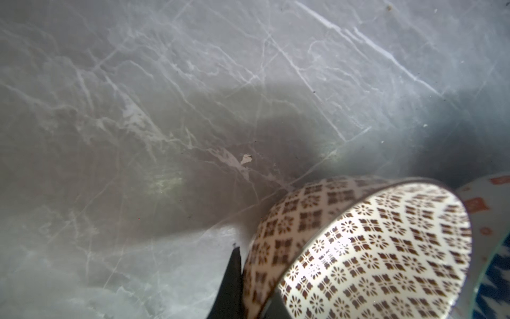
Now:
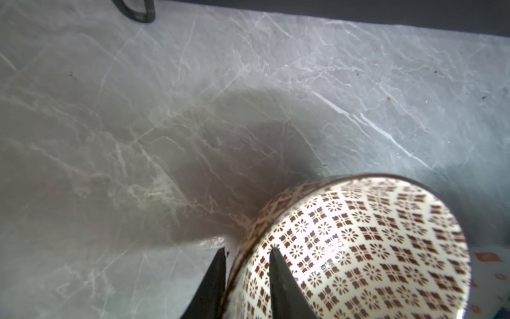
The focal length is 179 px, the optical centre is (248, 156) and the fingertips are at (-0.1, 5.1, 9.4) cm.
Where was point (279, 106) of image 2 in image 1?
[256, 21]
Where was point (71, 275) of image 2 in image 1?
[51, 214]
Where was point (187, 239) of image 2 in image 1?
[167, 178]
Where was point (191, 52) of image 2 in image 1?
out of view
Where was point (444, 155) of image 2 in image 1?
[456, 78]
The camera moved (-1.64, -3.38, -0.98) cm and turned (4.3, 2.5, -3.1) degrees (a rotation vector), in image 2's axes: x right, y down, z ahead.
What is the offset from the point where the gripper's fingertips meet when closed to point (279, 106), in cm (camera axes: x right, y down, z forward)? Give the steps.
In image 1: (256, 21)
Lens distortion: small
Corrected for the turn = (256, 21) rotated by (-4.3, -2.5, 3.1) degrees = (255, 42)
Shift in y = 42 - 106 = -64 px
Pixels from centre = 42 - 156 = -114 px
Depth = (focal length · move down - pixels from centre · move ahead) / shift = (179 · (-3.38) - (-114) · (-0.98)) / (-64) = (-605.02 - 111.72) / (-64) = -716.74 / (-64) = 11.2 cm
Right of the camera ≈ 1.9 cm
Down from the camera ≈ -2.9 cm
Offset = (right, down, depth) - fingertips = (1.9, -2.9, 11.2) - (-0.1, 5.1, 9.4) = (2.0, -8.0, 1.8) cm
Between the fingers? no
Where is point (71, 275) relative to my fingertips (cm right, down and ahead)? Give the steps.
In image 1: (51, 214)
Lens distortion: small
Corrected for the turn = (51, 214) rotated by (-4.3, -2.5, 3.1) degrees = (24, 221)
Shift in y = 221 - 275 = -54 px
Pixels from centre = 221 - 156 = 65 px
Depth = (focal length · move down - pixels from centre · move ahead) / shift = (179 · (-3.38) - 65 · (-0.98)) / (-54) = (-605.02 - (-63.7)) / (-54) = -541.32 / (-54) = 10.0 cm
Right of the camera ≈ -10.0 cm
Down from the camera ≈ 6.2 cm
Offset = (right, down, depth) - fingertips = (-10.0, 6.2, 10.0) - (-0.1, 5.1, 9.4) = (-9.9, 1.1, 0.6) cm
Between the fingers? no
